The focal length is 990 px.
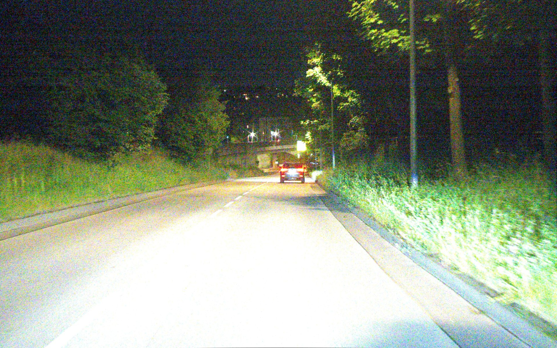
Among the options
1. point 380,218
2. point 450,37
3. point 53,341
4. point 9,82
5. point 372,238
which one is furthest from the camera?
point 9,82

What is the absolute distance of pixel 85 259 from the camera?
49.0ft

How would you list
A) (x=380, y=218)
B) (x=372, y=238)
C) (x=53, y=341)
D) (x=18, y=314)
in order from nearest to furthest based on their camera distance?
(x=53, y=341) → (x=18, y=314) → (x=372, y=238) → (x=380, y=218)

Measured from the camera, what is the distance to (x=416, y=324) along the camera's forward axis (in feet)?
30.7

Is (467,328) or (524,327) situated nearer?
(524,327)

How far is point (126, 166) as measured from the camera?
4379 cm

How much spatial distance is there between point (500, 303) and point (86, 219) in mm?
16891

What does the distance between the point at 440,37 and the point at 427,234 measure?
11803 mm

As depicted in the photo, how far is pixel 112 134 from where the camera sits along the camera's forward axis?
1631 inches

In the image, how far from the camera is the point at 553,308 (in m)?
8.36

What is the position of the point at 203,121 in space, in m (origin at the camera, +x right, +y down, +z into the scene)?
(-5.29, -3.54, 72.19)

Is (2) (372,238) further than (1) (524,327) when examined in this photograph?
Yes

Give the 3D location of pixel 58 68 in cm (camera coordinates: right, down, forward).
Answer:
(-889, -415, 4042)

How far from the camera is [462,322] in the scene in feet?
30.6

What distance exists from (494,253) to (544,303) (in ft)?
8.23

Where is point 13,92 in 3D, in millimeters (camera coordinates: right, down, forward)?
(-18380, -5368, 69324)

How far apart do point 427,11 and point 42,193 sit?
10375mm

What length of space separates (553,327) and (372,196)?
18.7m

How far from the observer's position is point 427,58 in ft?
81.0

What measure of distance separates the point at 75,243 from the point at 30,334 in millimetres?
9130

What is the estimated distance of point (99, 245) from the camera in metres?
17.3

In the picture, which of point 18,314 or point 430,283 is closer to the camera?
point 18,314

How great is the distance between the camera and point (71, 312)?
9.83 metres
